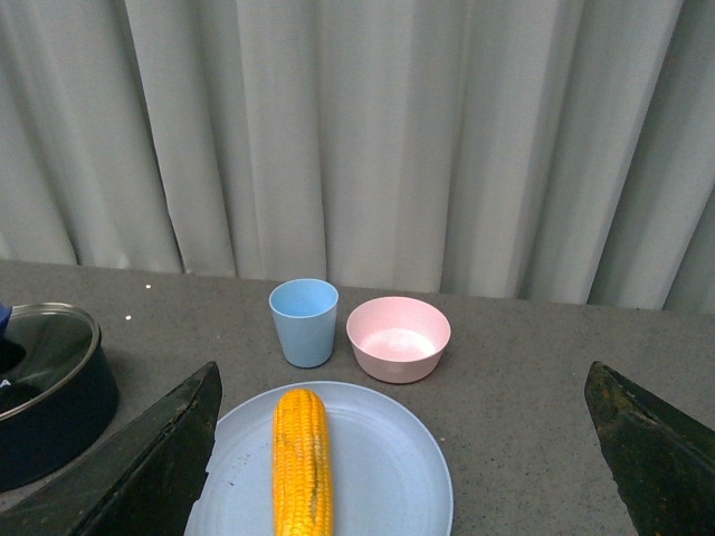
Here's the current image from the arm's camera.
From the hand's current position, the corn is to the left.
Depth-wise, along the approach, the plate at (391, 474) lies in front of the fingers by 17.4 centimeters.
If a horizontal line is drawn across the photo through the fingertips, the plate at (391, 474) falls below it.
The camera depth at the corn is 36.7 centimeters.
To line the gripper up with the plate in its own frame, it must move 28.0 centimeters down.
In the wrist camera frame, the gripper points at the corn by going down.
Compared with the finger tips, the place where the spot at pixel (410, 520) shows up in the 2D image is lower.
